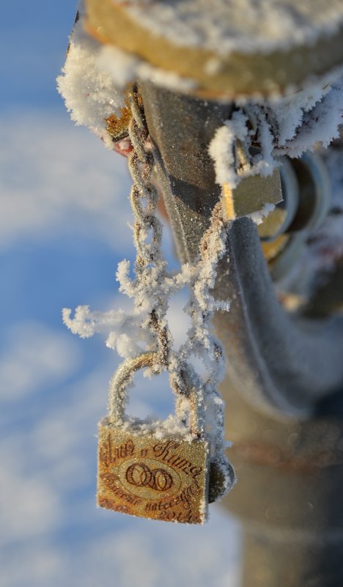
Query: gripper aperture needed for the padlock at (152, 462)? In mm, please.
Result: The true width of the padlock at (152, 462) is 51 millimetres.
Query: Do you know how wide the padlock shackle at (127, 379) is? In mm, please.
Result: From the image, the width of the padlock shackle at (127, 379) is estimated at 41 millimetres.
